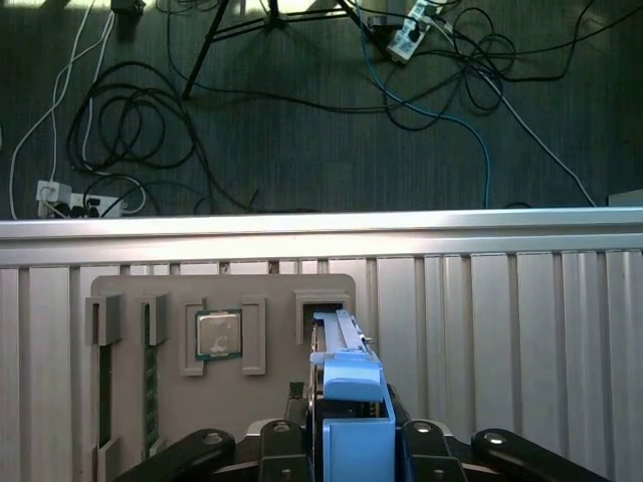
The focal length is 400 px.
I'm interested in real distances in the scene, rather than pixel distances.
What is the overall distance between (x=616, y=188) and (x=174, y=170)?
4.434 feet

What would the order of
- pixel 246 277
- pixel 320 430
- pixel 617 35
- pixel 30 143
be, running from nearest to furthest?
pixel 320 430 < pixel 246 277 < pixel 30 143 < pixel 617 35

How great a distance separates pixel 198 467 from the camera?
0.09 m

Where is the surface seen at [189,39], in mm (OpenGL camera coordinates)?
(-394, 616, -1173)

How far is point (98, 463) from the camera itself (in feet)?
0.94

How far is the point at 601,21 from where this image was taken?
122.7cm

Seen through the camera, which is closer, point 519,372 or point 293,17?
point 519,372

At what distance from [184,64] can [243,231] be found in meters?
1.05

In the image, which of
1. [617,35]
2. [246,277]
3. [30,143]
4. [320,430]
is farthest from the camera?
[617,35]

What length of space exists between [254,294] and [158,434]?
133mm

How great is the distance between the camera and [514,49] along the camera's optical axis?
3.976 ft

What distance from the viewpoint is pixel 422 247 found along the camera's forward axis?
1.090ft

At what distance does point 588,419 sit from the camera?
335 millimetres

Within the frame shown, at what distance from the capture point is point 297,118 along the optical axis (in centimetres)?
117.9

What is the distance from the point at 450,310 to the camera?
1.089ft

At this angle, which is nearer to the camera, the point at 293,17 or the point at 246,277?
the point at 246,277

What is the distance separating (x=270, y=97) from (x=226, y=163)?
23.5cm

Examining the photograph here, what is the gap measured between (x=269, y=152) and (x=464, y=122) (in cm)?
59.7

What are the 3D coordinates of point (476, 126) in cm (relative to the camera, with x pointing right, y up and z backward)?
(47.3, 36.7, -120.4)

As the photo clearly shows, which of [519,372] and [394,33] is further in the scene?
[394,33]

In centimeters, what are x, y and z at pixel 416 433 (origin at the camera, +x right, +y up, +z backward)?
(2.6, -5.2, -10.9)

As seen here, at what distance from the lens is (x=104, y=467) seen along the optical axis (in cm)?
28.6

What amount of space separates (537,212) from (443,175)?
89.9 cm
